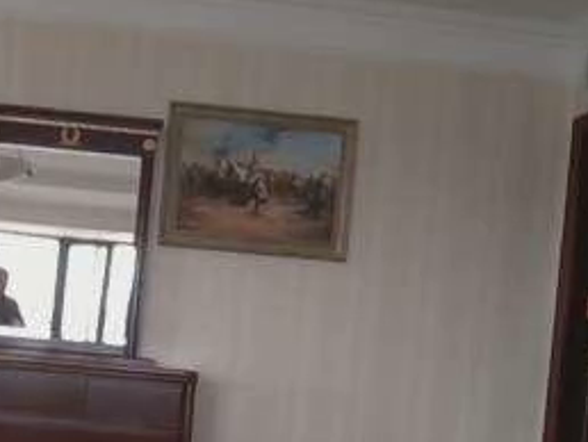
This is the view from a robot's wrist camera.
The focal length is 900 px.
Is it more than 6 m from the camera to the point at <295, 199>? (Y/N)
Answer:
N
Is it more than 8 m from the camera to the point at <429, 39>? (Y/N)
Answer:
N
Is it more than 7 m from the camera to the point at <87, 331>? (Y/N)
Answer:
N
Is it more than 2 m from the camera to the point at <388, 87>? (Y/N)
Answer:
Y
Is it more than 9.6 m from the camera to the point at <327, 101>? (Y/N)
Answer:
N
